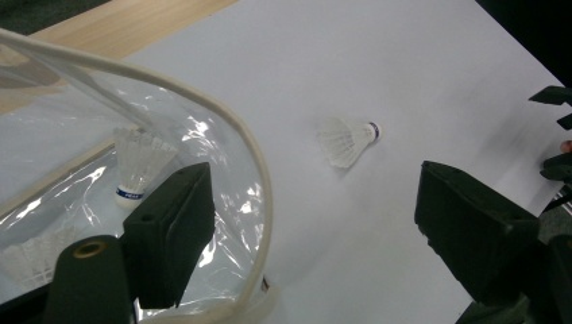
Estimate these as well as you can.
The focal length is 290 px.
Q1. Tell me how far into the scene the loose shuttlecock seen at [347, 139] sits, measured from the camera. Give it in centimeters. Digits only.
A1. 38.1

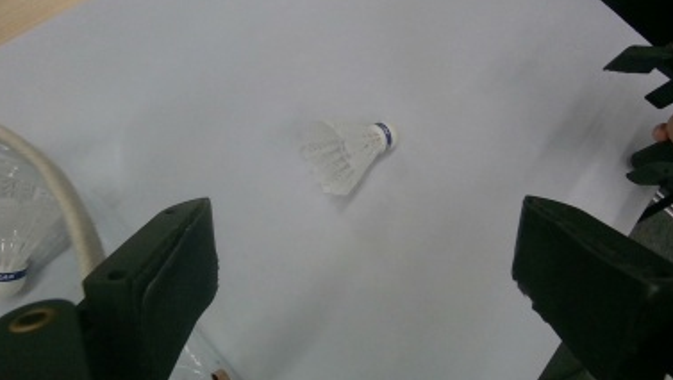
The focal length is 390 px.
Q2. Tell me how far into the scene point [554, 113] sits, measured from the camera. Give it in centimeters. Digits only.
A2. 40.2

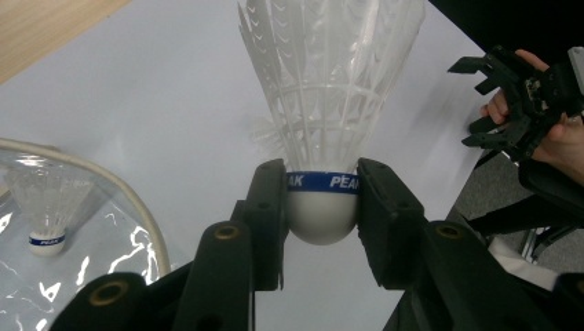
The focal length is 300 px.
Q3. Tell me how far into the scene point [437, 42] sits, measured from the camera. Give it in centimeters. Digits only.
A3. 48.8

